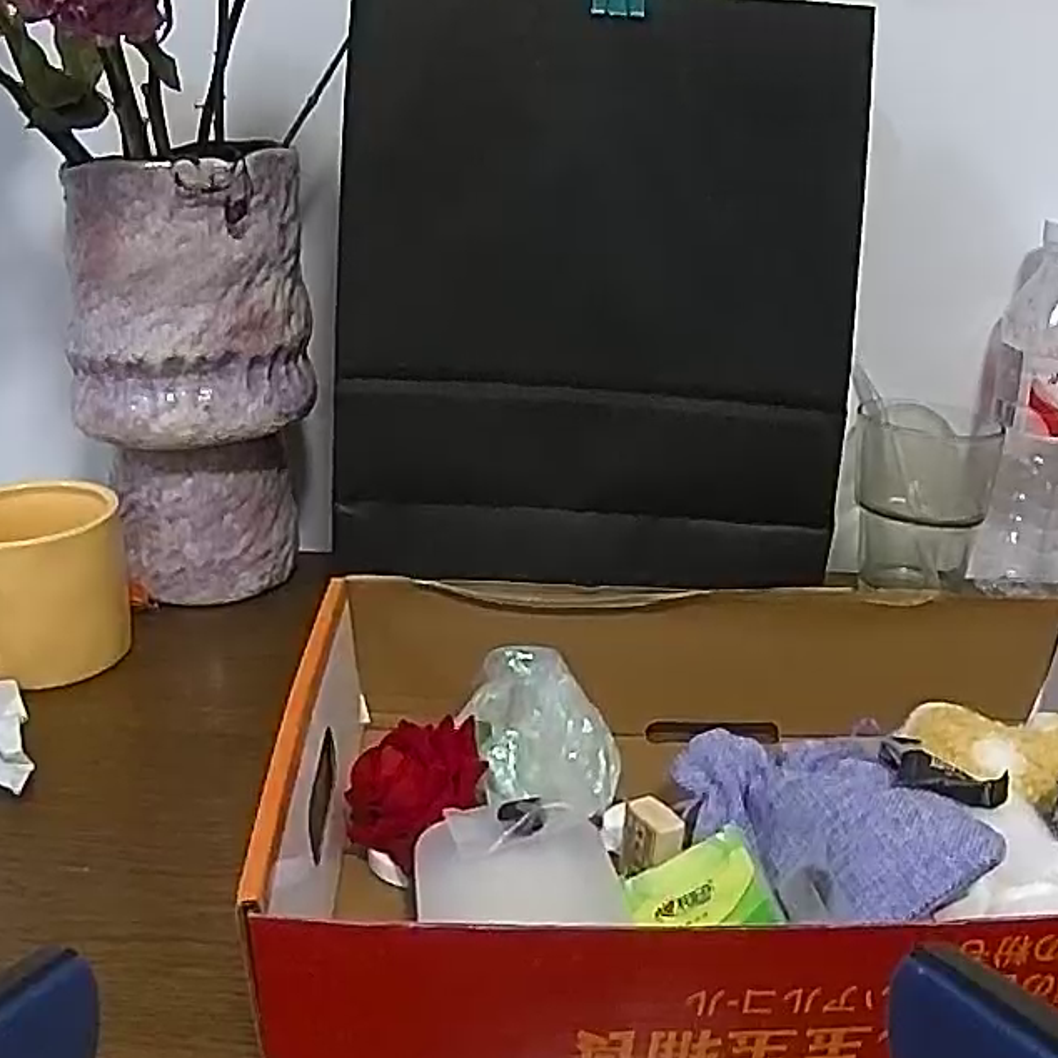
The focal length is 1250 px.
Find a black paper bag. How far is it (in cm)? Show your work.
Location: (596, 286)
Opposite edges: (333, 262), (856, 301)
Size in pixels = √((856 - 333)² + (301 - 262)²) = 524 px
Physical size ≈ 25.4 cm
Depth = focal length × physical size / size in pixels = 1250 × 25.4 / 524 = 60.6 cm
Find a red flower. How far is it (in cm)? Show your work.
Location: (413, 778)
Opposite edges: (350, 844), (474, 725)
Size in pixels = √((474 - 350)² + (844 - 725)²) = 172 px
Physical size ≈ 6.1 cm
Depth = focal length × physical size / size in pixels = 1250 × 6.1 / 172 = 44.3 cm
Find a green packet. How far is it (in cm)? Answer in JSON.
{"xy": [705, 886], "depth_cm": 39.3}
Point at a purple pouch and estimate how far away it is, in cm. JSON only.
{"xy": [838, 836], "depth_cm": 39.4}
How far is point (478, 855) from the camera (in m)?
0.390
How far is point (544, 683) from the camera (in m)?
0.449
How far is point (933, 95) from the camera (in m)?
0.633
